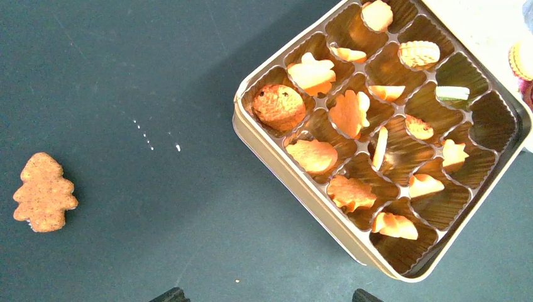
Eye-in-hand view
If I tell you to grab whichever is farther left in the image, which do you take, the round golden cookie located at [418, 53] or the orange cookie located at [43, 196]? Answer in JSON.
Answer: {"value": "the orange cookie"}
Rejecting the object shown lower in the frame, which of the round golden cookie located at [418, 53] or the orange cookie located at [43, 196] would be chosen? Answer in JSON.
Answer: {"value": "the round golden cookie"}
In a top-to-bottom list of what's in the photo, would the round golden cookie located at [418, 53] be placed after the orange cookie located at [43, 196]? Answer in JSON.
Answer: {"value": "no"}
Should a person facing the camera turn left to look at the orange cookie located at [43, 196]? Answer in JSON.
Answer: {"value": "no"}
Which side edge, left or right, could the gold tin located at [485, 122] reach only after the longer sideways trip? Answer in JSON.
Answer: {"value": "left"}
